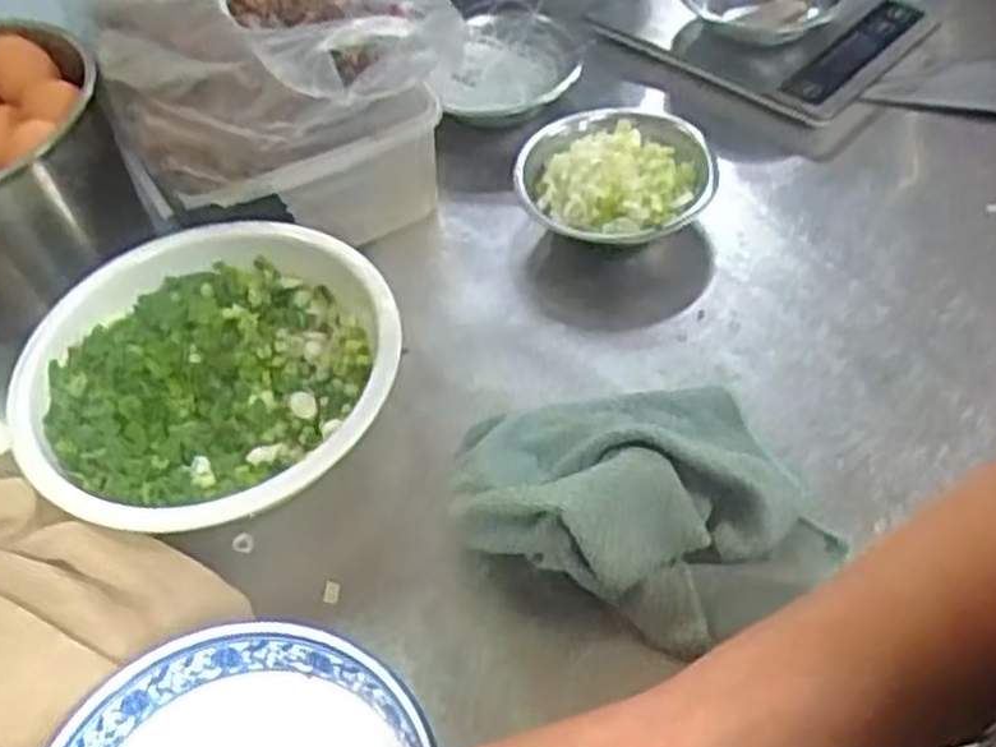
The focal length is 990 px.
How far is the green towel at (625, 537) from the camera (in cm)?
51.3
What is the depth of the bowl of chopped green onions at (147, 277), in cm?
59.1
